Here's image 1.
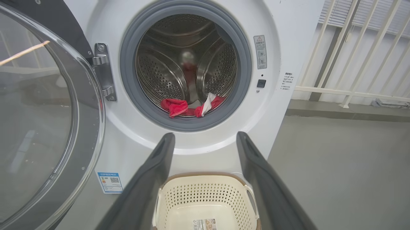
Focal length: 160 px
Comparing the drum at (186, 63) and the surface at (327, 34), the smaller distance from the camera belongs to the drum at (186, 63).
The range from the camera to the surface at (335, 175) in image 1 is 82.2 cm.
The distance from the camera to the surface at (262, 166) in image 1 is 7.2 cm.
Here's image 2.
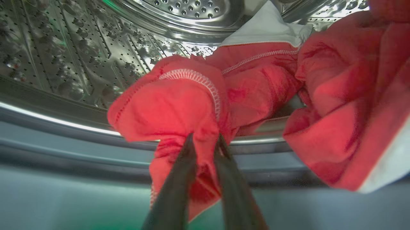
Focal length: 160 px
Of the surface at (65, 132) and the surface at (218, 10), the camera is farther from the surface at (218, 10).
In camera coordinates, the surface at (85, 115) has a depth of 13.5 cm.
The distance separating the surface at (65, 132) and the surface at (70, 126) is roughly 0.5 cm.
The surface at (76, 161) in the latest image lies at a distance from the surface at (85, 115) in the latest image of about 4.2 cm.
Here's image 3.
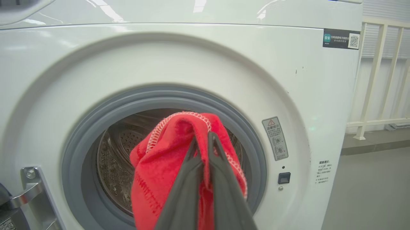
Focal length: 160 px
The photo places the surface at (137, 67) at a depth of 20.4 cm.
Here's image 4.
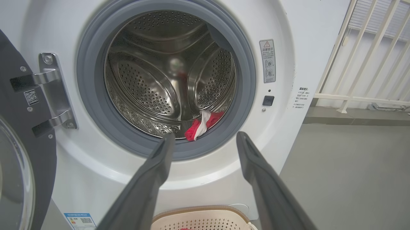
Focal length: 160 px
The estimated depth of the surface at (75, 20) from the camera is 22.8 cm.
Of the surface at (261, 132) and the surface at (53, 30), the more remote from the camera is the surface at (261, 132).
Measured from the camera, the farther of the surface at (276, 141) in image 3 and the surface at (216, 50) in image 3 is the surface at (276, 141) in image 3.
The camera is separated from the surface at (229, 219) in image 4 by 47.4 cm.
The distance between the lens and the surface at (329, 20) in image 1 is 122.5 cm.
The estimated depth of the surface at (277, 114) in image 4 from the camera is 36.0 cm.
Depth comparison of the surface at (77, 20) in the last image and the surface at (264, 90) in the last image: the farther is the surface at (264, 90) in the last image.
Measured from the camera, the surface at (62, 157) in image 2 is 11.3 cm away.
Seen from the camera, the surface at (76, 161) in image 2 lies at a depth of 11.7 cm.
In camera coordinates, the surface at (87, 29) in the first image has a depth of 32.1 cm.
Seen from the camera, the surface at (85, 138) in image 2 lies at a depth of 13.0 cm.
